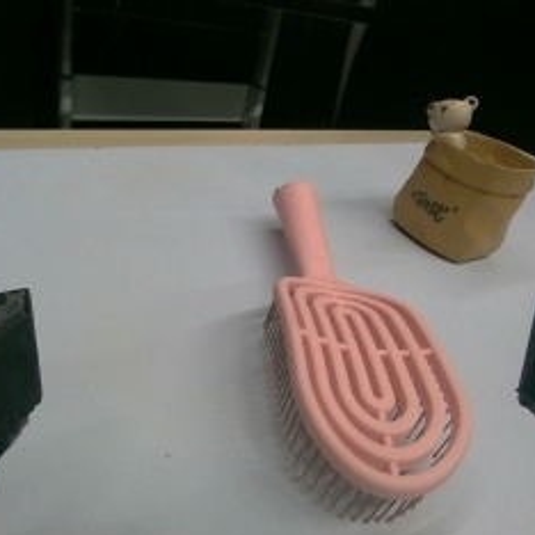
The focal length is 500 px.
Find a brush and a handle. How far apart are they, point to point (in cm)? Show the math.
Brush: at (371, 401), depth ≈ 18.7 cm
Handle: at (293, 197), depth ≈ 32.8 cm
Difference in the image plane ≈ 9.9 cm
Depth difference = 32.8 − 18.7 = 14.1 cm
Straight-line distance = √(difference in the image plane² + depth difference²) = √(9.9² + 14.1²) = 17.2 cm
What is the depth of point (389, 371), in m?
0.207
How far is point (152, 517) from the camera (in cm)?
16.7
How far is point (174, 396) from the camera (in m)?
0.212
